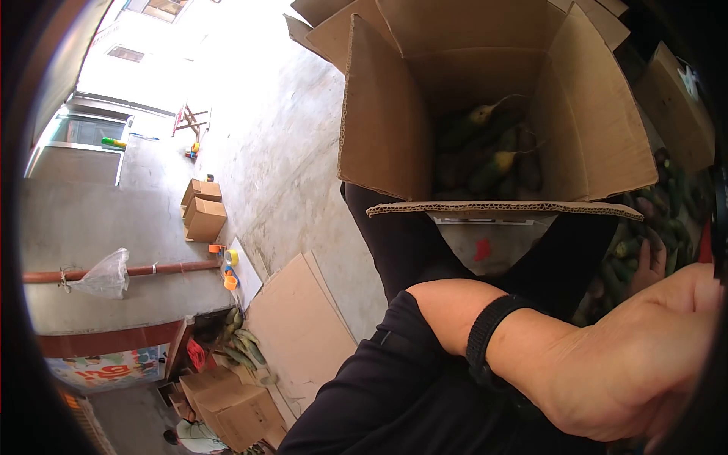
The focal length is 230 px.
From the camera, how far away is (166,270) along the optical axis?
0.974 m

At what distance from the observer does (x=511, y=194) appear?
525 mm

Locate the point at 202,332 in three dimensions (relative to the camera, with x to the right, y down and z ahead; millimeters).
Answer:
(-1690, 1025, 1648)

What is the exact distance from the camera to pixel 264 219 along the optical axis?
1165mm

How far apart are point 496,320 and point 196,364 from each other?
6.957ft

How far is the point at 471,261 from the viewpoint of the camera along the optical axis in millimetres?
740

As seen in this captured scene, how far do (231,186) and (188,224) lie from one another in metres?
0.409

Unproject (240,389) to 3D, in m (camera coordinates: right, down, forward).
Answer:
(-1.139, 1.368, 1.362)

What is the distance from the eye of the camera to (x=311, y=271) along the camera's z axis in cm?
100.8

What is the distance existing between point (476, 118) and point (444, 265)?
0.378 metres

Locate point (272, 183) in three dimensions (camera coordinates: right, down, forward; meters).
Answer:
(-0.545, -0.230, 1.138)

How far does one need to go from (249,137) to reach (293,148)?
506 mm

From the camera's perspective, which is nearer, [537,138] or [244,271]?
[537,138]

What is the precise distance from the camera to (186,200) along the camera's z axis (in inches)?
49.32

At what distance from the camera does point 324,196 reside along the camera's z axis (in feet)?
3.191

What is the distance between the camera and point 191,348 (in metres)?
1.223

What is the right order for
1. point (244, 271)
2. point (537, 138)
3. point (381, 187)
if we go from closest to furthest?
point (381, 187) → point (537, 138) → point (244, 271)

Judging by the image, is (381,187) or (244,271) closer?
(381,187)

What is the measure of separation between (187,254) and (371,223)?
1499mm

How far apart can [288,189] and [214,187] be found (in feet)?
2.748

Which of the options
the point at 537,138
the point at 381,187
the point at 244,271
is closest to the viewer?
the point at 381,187

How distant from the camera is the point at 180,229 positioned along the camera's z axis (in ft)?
4.036
